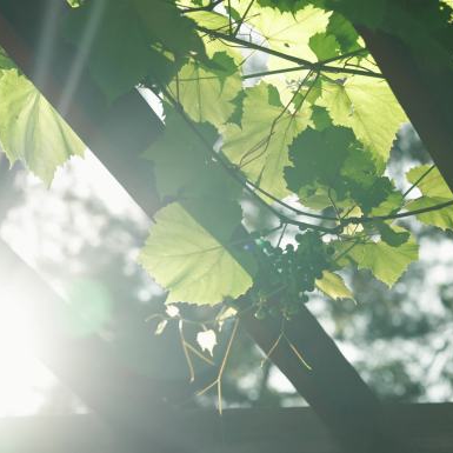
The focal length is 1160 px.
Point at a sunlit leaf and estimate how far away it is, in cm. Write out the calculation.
Location: (191, 260)
Edge pixels: (152, 227), (237, 297)
Size in the image = sqrt((237 - 152)^2 + (297 - 227)^2) = 110 px
True size: about 12.7 cm
Depth = focal length * true size / size in the image = 1160 * 12.7 / 110 = 133.9 cm
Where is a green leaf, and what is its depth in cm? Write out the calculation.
Location: (195, 175)
Edge pixels: (165, 106), (231, 237)
Size in the image = sqrt((231 - 165)^2 + (237 - 106)^2) = 147 px
True size: about 16.8 cm
Depth = focal length * true size / size in the image = 1160 * 16.8 / 147 = 132.6 cm
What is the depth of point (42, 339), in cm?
158.1
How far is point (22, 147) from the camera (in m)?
1.440
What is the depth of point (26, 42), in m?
1.250
